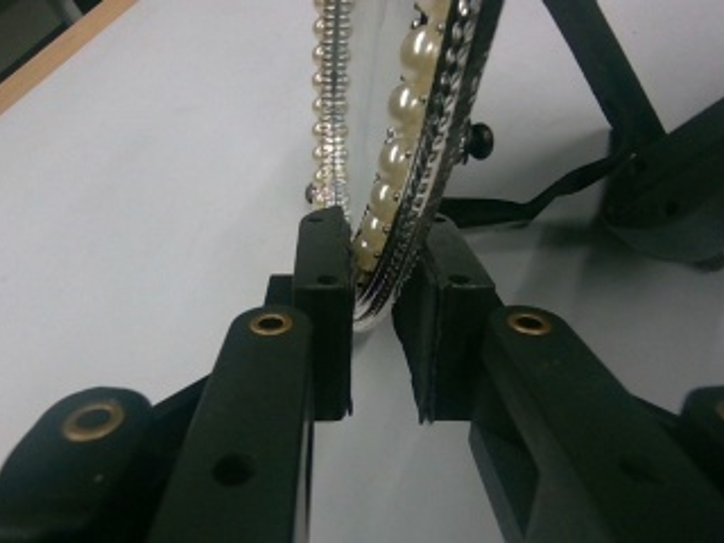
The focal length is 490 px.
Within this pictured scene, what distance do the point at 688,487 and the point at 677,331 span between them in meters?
0.097

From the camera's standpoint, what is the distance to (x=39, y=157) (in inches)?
10.14

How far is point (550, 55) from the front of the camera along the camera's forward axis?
0.212 meters

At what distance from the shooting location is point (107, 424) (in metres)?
0.059

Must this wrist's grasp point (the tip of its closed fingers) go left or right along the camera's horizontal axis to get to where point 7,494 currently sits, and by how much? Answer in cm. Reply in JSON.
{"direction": "left", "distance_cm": 3.7}

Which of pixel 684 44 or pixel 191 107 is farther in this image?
pixel 191 107

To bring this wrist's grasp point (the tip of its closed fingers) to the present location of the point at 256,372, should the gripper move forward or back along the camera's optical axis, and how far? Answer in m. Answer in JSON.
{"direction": "back", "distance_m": 0.042}

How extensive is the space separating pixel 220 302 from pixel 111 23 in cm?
28.3

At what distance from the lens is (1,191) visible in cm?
24.7

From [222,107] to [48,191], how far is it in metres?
0.096

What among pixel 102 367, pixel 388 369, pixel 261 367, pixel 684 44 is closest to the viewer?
pixel 261 367

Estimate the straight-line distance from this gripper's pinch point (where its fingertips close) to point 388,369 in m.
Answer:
0.050

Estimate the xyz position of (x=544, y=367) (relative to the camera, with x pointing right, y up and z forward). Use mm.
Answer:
(25, -13, 69)

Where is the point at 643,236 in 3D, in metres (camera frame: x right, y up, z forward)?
(0.059, 0.007, 0.105)

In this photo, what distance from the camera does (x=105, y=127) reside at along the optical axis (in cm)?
26.0

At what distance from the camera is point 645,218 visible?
0.104m

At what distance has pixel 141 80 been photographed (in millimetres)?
281

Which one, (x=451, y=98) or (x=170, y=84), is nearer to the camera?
(x=451, y=98)

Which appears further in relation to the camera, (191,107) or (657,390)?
(191,107)

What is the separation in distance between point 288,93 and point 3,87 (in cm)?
28.3

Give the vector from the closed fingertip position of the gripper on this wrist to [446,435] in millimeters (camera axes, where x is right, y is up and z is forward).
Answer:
(22, -48, 23)

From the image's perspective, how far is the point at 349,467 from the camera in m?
0.131

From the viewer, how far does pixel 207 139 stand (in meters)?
0.233

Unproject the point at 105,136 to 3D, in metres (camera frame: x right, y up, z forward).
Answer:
(-0.136, 0.072, 0.254)

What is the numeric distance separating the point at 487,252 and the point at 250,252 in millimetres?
86

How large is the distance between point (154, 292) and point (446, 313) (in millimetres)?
136

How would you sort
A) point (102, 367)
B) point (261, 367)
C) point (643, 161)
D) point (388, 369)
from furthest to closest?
point (102, 367), point (388, 369), point (643, 161), point (261, 367)
